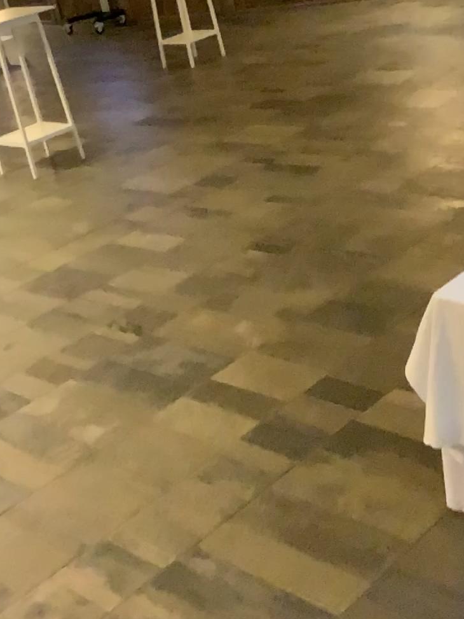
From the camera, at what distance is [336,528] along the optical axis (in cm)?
317

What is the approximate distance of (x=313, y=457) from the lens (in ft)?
11.7

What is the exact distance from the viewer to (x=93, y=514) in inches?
138

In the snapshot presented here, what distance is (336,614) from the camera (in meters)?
2.82

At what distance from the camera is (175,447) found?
3.82m

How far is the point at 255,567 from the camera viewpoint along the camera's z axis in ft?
10.1

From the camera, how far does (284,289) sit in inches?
192

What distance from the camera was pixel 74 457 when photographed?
3892 millimetres
